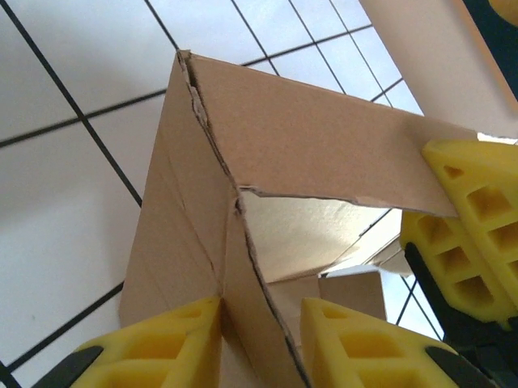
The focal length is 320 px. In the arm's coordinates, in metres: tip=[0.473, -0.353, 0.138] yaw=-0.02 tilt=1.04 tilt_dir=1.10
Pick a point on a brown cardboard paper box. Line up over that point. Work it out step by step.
Brown cardboard paper box: at (245, 135)
Spot straight below the gripper: (134, 325)
Offset right in the picture: about -0.027 m, after correcting for the viewing angle (in raw pixels, the point is right of the landing spot)
Offset up in the picture: about 0.035 m
Picture right, in the arm's axes = (cos(yaw), sin(yaw)) = (cos(-0.02), sin(-0.02)) = (1.000, -0.020)
Picture up, in the arm's axes = (-sin(yaw), cos(yaw)) = (0.020, 1.000)
Move = offset right * picture right + offset up * picture up = -0.027 * (1.000, -0.020) + 0.035 * (0.020, 1.000) = (-0.026, 0.036) m
Goal = tip + move = (0.473, -0.353) + (-0.026, 0.036) = (0.447, -0.317) m
Length of the move = sqrt((-0.026)^2 + 0.036^2) = 0.044 m
Already lined up (within 0.02 m)? 0.044 >= 0.02, so no
